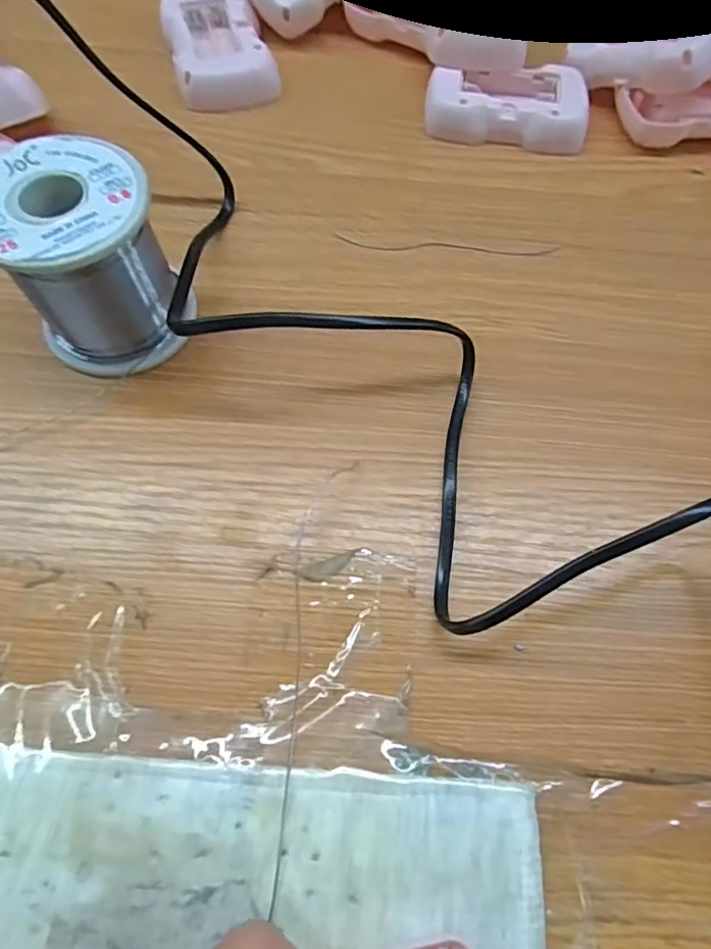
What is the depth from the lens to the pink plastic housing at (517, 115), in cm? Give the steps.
Opposite edges: (424, 109), (588, 109)
Real size across the line of sight ~ 8.9 cm
Apparent size = 588 - 424 = 164 px
Focal length ~ 590 px
Distance from the camera = focal length * real size / apparent size = 590 * 8.9 / 164 = 32.0 cm
